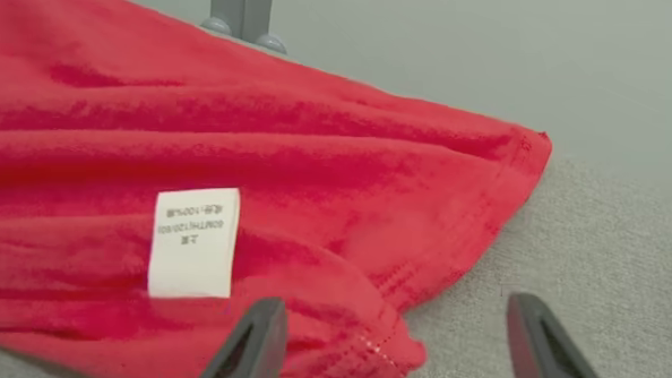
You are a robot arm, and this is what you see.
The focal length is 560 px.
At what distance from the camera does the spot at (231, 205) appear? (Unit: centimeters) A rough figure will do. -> 17 centimeters
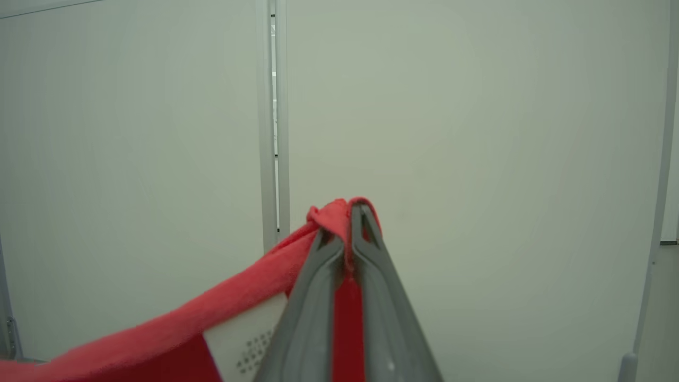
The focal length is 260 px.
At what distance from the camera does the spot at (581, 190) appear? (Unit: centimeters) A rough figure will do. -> 62 centimeters
